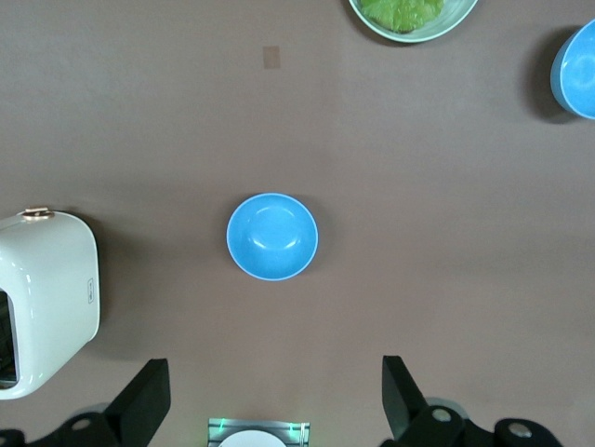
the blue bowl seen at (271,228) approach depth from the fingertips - 0.407 m.
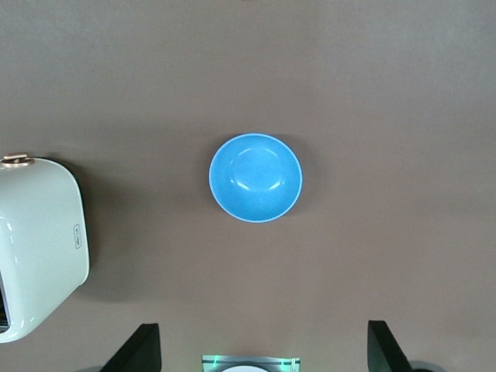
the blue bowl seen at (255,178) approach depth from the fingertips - 0.388 m.
